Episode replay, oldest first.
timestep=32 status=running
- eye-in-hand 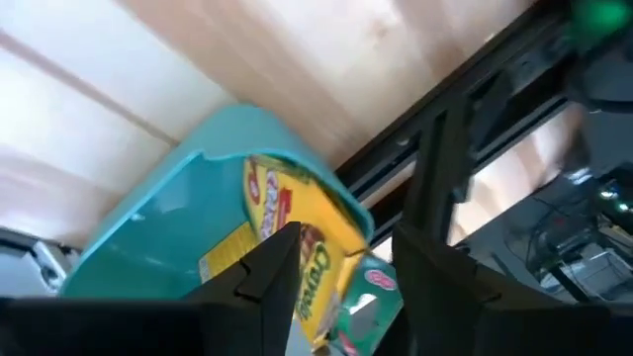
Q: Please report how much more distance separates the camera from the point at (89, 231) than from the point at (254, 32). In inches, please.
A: 1.8
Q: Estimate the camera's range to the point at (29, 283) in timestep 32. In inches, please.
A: 8.0
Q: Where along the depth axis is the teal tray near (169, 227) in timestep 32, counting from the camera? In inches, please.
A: 8.2
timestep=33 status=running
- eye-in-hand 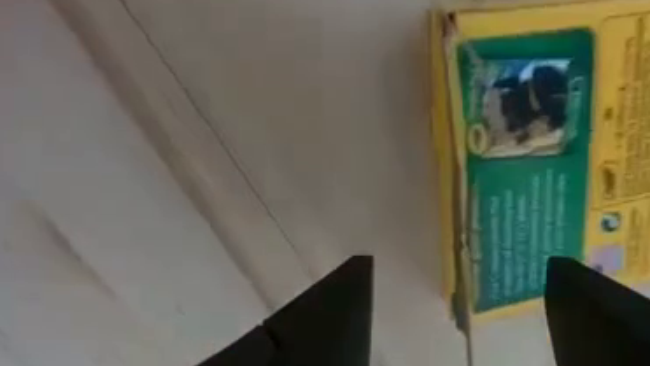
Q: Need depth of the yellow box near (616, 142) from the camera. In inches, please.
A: 4.8
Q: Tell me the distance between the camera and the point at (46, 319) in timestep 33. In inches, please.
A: 5.0
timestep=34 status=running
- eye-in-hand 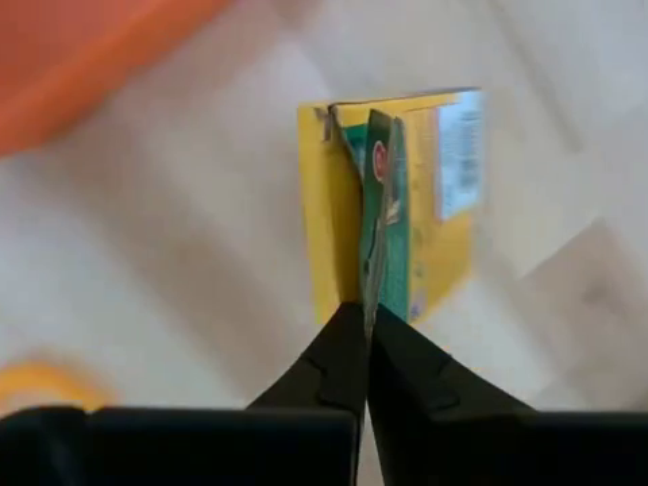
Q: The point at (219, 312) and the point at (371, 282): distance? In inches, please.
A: 4.2
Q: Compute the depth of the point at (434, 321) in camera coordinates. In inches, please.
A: 7.8
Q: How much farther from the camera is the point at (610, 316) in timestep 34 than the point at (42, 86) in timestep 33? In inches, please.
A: 3.8
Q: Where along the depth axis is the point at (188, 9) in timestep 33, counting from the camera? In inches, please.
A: 4.4
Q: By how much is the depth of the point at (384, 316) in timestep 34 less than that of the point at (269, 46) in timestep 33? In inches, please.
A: 0.8
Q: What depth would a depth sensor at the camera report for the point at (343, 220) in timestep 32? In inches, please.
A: 5.1
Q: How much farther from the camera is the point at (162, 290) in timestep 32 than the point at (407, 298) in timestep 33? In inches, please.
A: 3.0
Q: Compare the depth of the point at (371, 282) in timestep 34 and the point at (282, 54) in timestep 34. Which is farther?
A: point at (282, 54) in timestep 34
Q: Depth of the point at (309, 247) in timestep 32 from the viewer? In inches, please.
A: 5.2
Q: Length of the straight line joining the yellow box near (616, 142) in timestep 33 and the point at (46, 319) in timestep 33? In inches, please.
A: 5.1
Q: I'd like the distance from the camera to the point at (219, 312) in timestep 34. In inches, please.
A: 7.4
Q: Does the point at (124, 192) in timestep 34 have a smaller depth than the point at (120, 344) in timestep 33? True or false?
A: false
